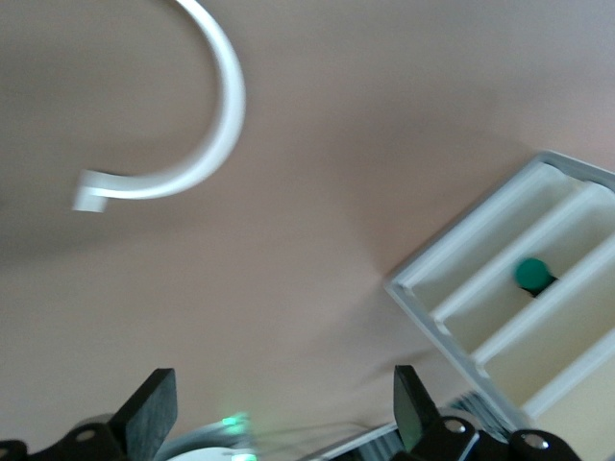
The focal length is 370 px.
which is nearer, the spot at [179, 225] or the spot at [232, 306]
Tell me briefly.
Pretty sure it's the spot at [179, 225].

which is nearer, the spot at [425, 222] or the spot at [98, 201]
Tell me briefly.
Pretty sure it's the spot at [98, 201].

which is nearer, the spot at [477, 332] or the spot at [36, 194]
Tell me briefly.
Pretty sure it's the spot at [36, 194].

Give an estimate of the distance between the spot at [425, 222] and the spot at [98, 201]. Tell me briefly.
I get 37cm.

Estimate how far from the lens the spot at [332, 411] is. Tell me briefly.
65cm or so.

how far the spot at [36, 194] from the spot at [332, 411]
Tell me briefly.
Close to 56cm.

